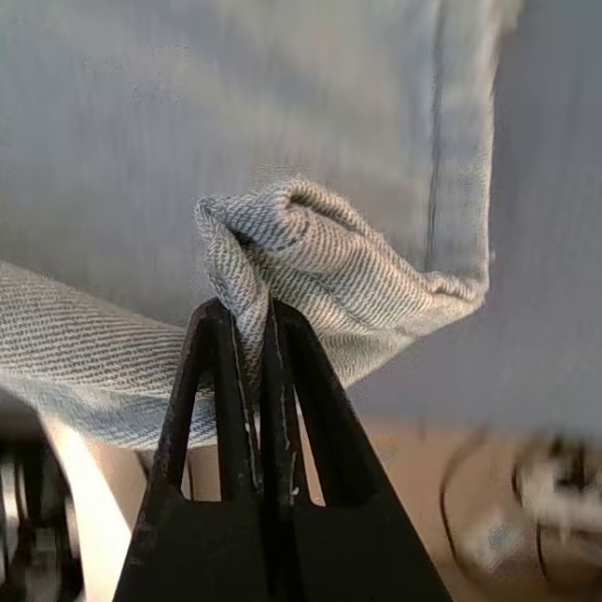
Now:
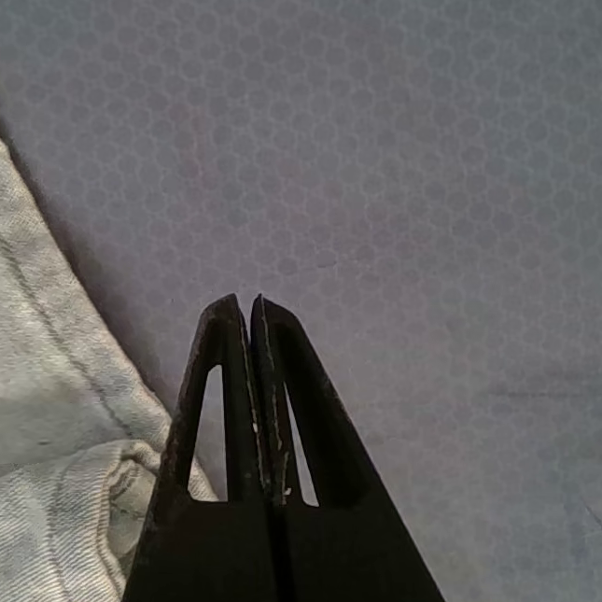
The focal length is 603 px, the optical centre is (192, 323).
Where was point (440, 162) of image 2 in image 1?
out of view
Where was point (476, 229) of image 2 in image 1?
out of view
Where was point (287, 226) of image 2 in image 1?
out of view
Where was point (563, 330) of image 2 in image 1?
out of view
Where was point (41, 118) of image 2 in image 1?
out of view
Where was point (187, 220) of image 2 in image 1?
out of view
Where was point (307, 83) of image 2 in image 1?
out of view
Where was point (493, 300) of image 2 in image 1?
out of view
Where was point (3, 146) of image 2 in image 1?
out of view
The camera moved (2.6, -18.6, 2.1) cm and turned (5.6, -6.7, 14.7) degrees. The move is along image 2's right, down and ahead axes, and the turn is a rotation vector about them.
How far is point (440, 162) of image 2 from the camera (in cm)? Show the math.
Match in image 1: out of view, so can't triangulate
Depth by eye ≈ 18.9 cm
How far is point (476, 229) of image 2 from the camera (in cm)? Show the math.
Match in image 1: out of view, so can't triangulate
Depth by eye ≈ 19.3 cm
